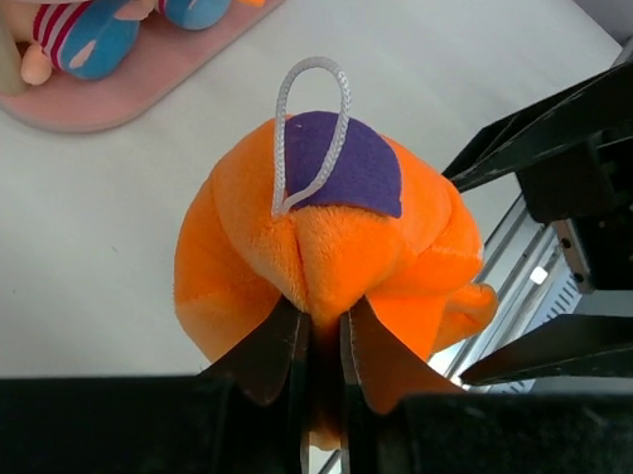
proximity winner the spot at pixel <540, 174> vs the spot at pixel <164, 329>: The spot at pixel <540, 174>.
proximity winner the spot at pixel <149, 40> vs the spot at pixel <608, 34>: The spot at pixel <149, 40>.
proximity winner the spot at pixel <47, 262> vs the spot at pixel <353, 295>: The spot at pixel <353, 295>.
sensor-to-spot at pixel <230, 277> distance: 136 mm.
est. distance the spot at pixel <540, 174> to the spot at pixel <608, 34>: 676 mm.
